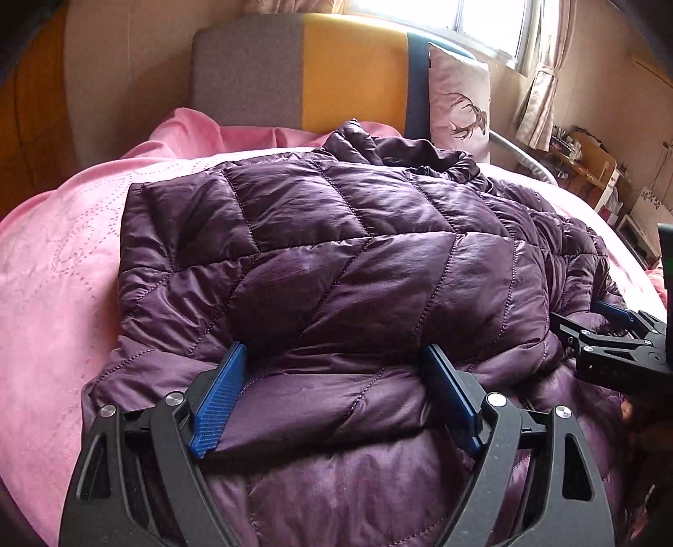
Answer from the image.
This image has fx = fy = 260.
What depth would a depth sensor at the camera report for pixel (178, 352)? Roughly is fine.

About 10 cm

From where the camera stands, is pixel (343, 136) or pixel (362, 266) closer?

Pixel (362, 266)

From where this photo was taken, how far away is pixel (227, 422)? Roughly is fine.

About 8 cm

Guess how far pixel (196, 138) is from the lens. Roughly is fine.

About 60 cm

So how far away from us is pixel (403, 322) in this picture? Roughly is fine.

About 11 cm

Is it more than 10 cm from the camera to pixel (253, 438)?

No

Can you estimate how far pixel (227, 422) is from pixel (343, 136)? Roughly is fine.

About 25 cm

